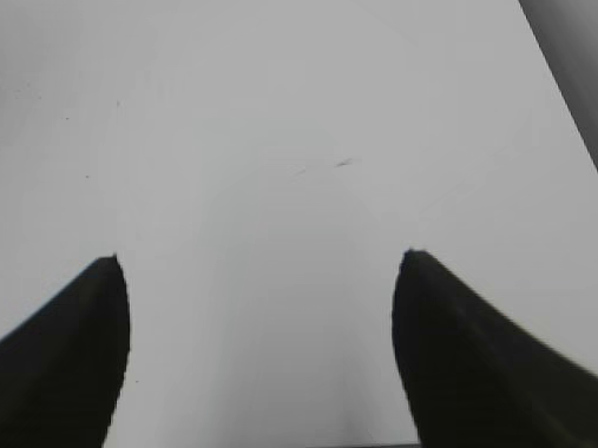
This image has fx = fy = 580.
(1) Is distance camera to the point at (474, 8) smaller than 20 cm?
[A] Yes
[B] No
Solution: [B] No
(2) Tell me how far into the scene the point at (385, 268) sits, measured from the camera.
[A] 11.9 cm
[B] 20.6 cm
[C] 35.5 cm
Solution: [C] 35.5 cm
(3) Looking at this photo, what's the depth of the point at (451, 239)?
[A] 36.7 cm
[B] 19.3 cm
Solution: [A] 36.7 cm
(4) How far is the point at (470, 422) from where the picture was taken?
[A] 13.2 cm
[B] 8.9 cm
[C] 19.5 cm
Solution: [B] 8.9 cm
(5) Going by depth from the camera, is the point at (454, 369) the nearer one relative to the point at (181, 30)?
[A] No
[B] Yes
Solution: [B] Yes
